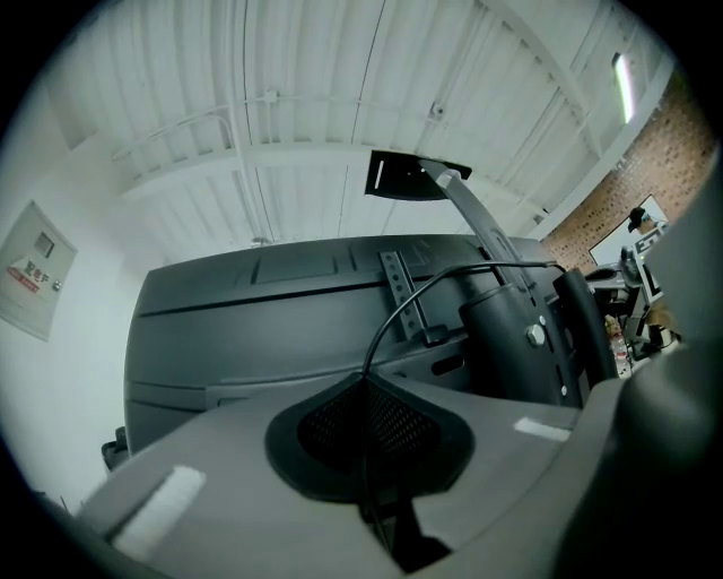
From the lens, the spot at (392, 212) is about 5.8 ft away.
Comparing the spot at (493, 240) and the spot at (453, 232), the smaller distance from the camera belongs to the spot at (493, 240).
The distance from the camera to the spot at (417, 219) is 6.4 ft.
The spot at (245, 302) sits 0.7 ft from the camera.
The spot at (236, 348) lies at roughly 0.6 ft from the camera.
